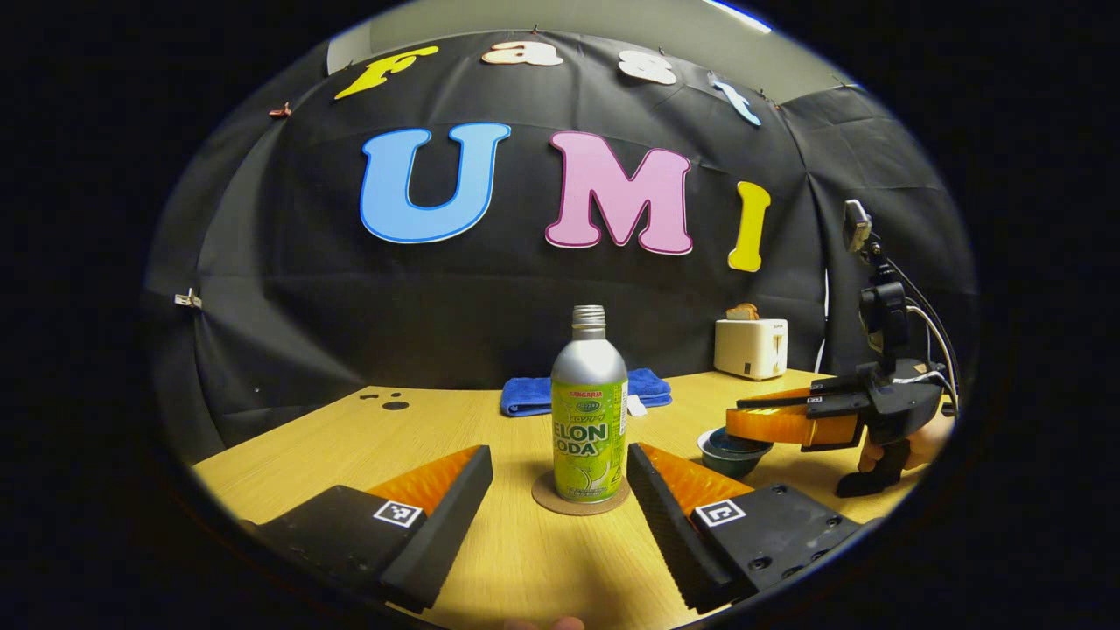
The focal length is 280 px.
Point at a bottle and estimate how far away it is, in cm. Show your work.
Pixel: (589, 368)
Edges: (551, 404), (626, 404)
Size in pixels = 626 - 551 = 75 px
True size ≈ 5.8 cm
Distance = focal length * true size / size in pixels = 280 * 5.8 / 75 = 21.7 cm
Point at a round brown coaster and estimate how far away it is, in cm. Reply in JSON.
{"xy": [546, 495], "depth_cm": 21.7}
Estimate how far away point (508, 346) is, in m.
0.576
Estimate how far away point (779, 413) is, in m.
0.175
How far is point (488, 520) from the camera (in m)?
0.176
